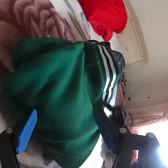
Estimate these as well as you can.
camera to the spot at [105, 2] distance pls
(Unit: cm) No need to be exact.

69

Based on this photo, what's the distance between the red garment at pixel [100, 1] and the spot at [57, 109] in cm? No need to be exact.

91

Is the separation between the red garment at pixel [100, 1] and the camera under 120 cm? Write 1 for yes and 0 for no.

1

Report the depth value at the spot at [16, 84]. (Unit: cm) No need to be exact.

11

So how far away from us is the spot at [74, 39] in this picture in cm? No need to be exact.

44

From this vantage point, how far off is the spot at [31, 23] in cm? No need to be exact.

22

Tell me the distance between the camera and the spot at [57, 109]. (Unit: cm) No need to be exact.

14

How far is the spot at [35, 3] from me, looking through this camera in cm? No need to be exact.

24

